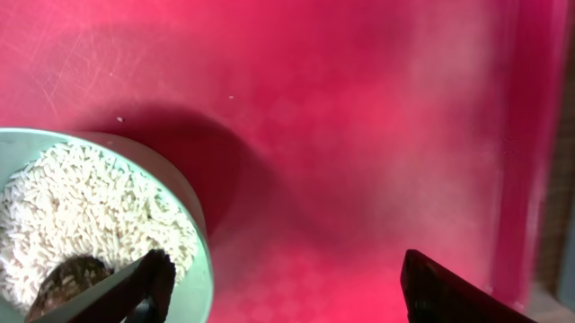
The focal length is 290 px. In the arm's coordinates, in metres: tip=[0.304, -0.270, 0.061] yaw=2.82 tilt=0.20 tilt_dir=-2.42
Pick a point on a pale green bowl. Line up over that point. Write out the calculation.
Pale green bowl: at (22, 142)
Going straight down, the gripper lands at: (274, 190)
Gap right in the picture ≈ -0.105 m
Gap up in the picture ≈ 0.033 m
Picture right, in the arm's axes = (cos(yaw), sin(yaw)) = (cos(2.82), sin(2.82)) = (-0.949, 0.316)
Picture up, in the arm's axes = (-sin(yaw), cos(yaw)) = (-0.316, -0.949)
Move = gap right × picture right + gap up × picture up = -0.105 × (-0.949, 0.316) + 0.033 × (-0.316, -0.949) = (0.089, -0.064) m
New position = tip + move = (0.304, -0.270) + (0.089, -0.064) = (0.393, -0.334) m
Distance to move = √(0.089² + (-0.064)²) = 0.110 m
Lined up to begin with (within 0.02 m)? 0.110 ≥ 0.02, so no
